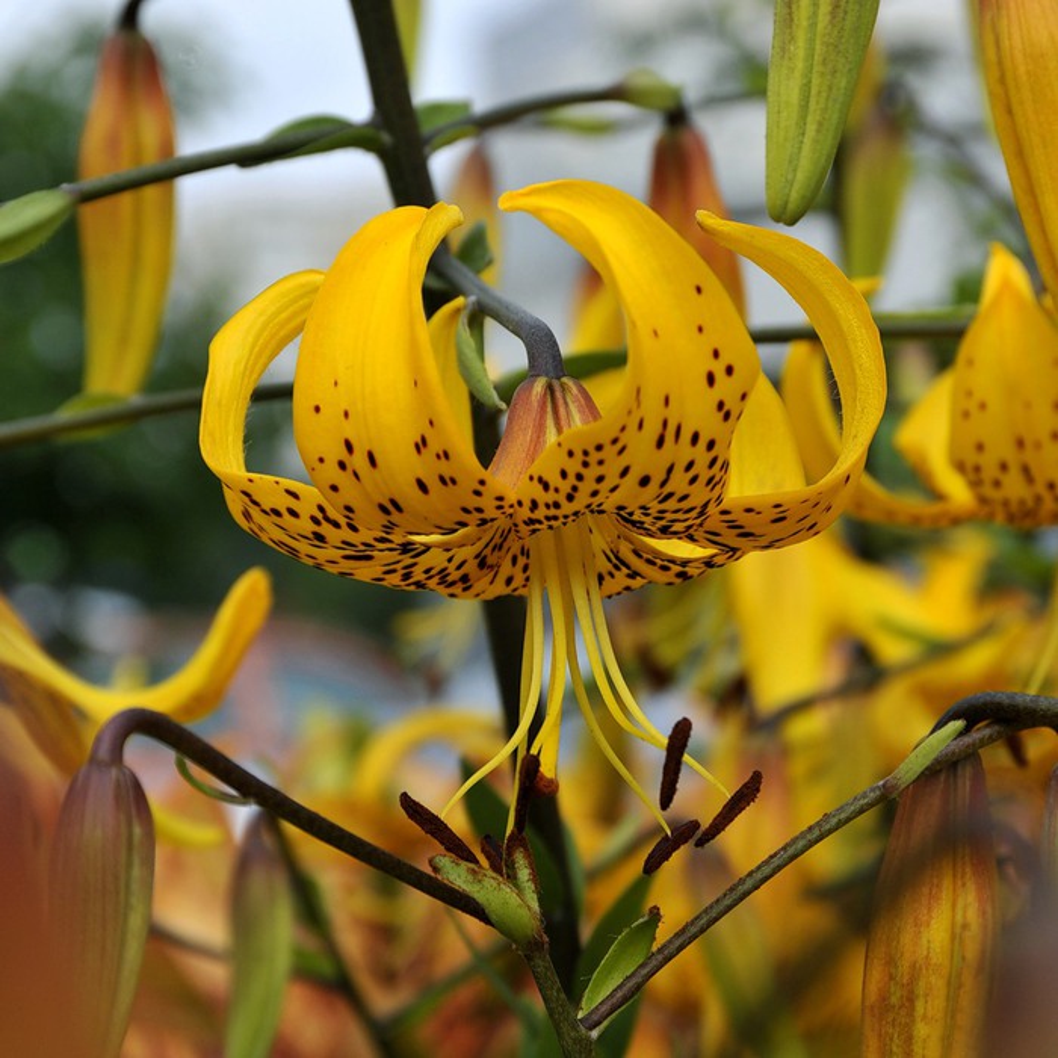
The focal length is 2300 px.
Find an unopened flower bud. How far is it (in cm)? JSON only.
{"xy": [126, 216], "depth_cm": 41.1}
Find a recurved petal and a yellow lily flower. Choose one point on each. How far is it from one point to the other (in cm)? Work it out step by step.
Recurved petal: pixel (661, 371), depth ≈ 29.2 cm
Yellow lily flower: pixel (550, 448), depth ≈ 29.9 cm
Offset across the image ≈ 1.7 cm
Depth offset = 29.9 − 29.2 = 0.7 cm
Straight-line distance = √(offset across the image² + depth offset²) = √(1.7² + 0.7²) = 1.8 cm
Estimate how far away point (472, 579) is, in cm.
35.3
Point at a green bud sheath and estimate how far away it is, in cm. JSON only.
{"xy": [491, 898], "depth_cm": 27.7}
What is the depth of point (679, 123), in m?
0.41
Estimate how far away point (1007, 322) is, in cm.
37.2
